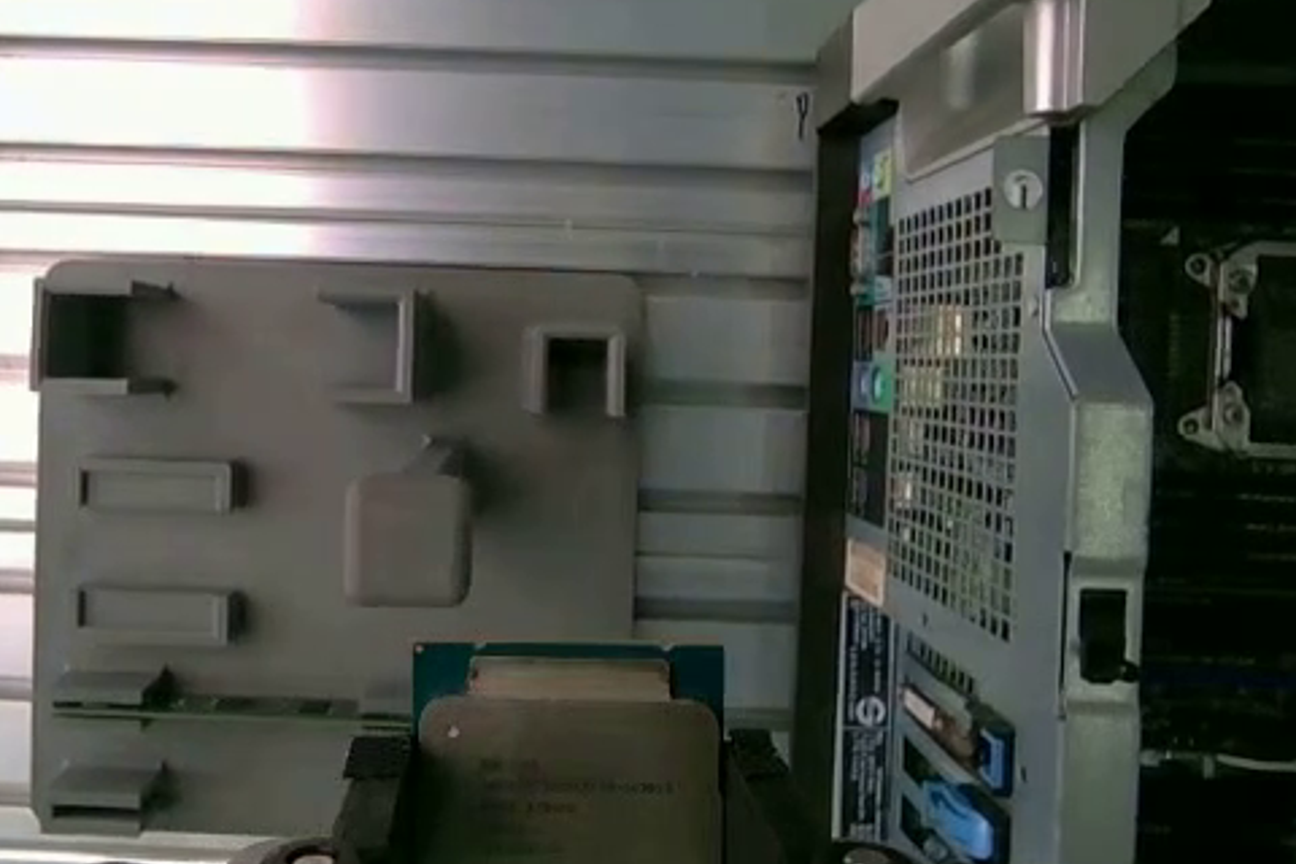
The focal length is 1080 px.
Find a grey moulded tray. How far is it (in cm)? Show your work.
Pixel: (319, 468)
Edges: (39, 545), (633, 545)
Apparent size = 633 - 39 = 594 px
True size ~ 21.6 cm
Distance = focal length * true size / apparent size = 1080 * 21.6 / 594 = 39.3 cm
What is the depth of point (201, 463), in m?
0.380
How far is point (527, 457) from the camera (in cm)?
38.9
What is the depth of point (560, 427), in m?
0.388
